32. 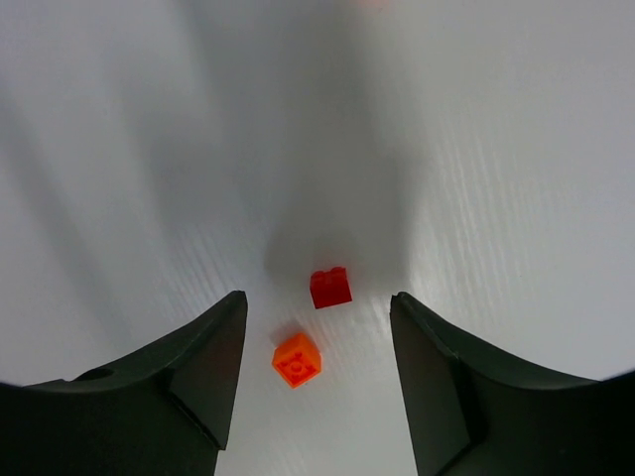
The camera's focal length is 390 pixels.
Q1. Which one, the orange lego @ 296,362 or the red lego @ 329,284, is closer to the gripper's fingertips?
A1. red lego

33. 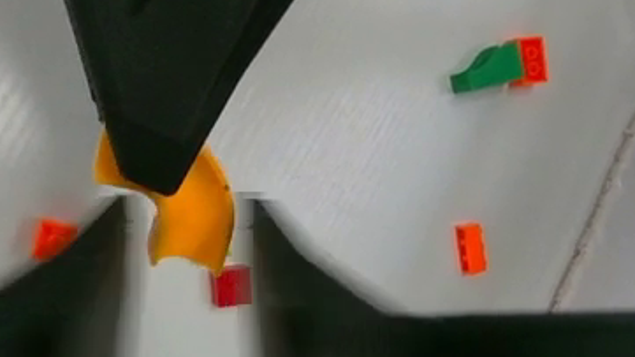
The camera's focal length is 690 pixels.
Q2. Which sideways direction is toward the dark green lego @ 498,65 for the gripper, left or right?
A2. right

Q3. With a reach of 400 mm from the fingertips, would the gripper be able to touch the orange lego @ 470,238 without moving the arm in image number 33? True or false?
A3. True

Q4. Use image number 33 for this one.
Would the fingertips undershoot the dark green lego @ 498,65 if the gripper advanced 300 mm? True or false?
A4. False

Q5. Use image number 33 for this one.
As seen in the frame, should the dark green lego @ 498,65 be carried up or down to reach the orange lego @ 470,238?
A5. down

